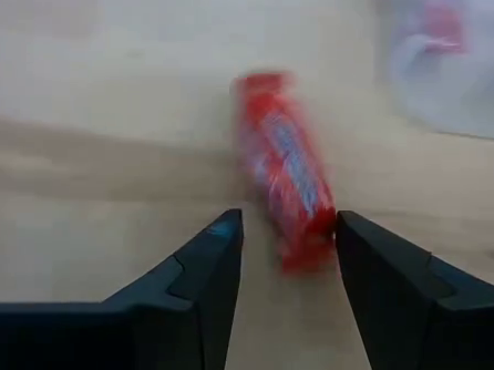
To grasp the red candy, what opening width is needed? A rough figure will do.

2 centimetres

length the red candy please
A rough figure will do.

7 centimetres

